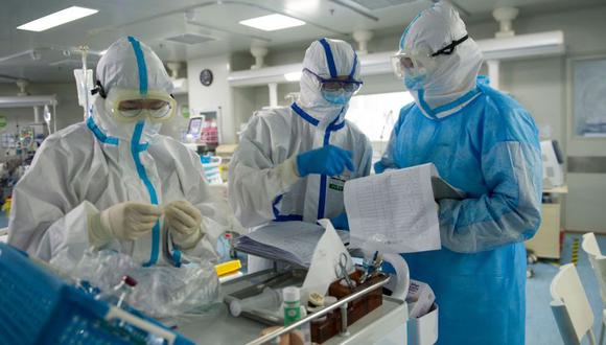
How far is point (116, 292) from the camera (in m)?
0.78
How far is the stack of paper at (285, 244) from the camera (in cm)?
125.5
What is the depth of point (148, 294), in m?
1.01
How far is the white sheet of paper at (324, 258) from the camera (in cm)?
101.0
